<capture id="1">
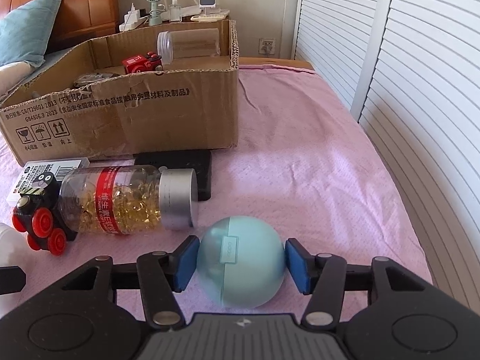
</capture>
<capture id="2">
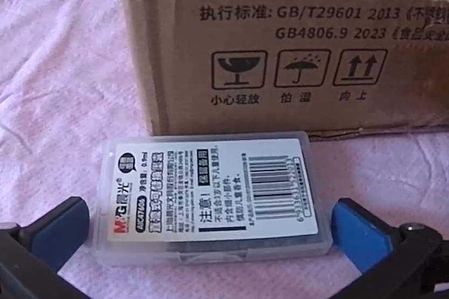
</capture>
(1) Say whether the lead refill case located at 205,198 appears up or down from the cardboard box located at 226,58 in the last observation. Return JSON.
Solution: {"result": "down"}
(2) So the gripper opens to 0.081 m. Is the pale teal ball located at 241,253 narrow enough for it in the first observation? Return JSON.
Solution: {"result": true}
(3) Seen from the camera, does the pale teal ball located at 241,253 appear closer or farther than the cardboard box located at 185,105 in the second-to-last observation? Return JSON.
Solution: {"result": "closer"}
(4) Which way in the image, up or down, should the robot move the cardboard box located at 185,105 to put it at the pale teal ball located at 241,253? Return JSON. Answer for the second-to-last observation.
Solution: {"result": "down"}
